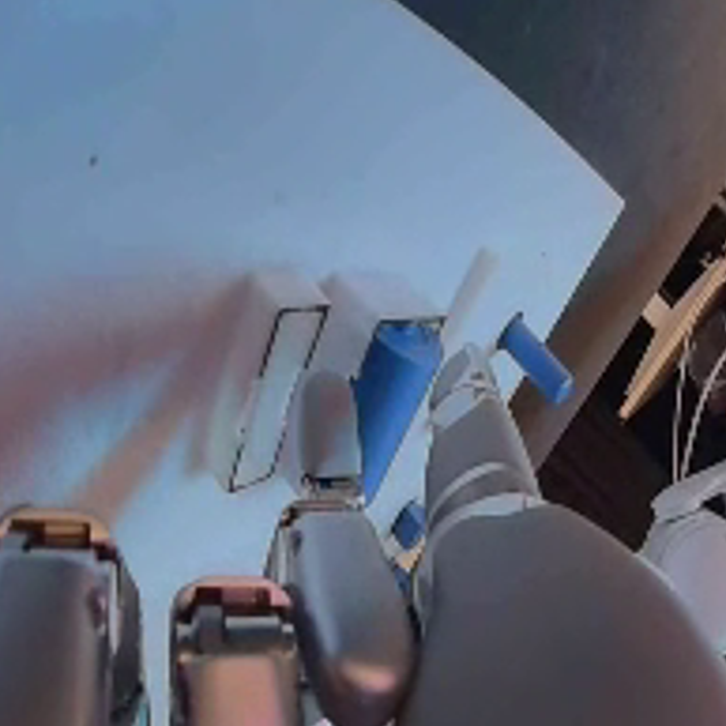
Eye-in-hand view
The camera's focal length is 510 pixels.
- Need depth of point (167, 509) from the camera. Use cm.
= 15.4
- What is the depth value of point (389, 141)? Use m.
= 0.142
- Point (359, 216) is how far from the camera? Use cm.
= 15.0
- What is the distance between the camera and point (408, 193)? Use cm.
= 16.0
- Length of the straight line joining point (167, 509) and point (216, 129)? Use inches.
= 3.8
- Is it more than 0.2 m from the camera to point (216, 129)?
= nope
